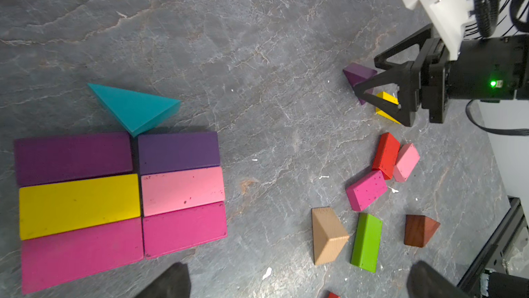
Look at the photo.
Operator: What is the remaining forward travel for the fingers to reach the green brick near (369, 227)? Report lengths in m.
Robot: 0.150 m more.
Operator: what's the forward distance to the yellow brick near (65, 206) from the fingertips along the gripper's axis
Report lengths in m.
Robot: Approx. 0.054 m.
Operator: What is the Euclidean distance from the gripper fingertips to the teal triangle? Report lengths in m.
Robot: That's about 0.154 m.
